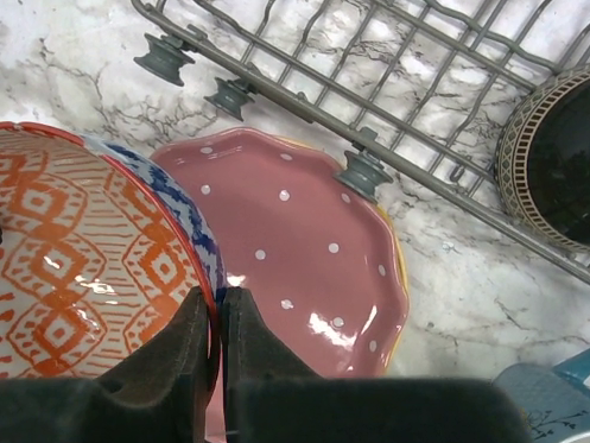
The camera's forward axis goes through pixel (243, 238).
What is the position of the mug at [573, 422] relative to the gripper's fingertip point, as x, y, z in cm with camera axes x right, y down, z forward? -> (16.6, 6.9, 7.3)
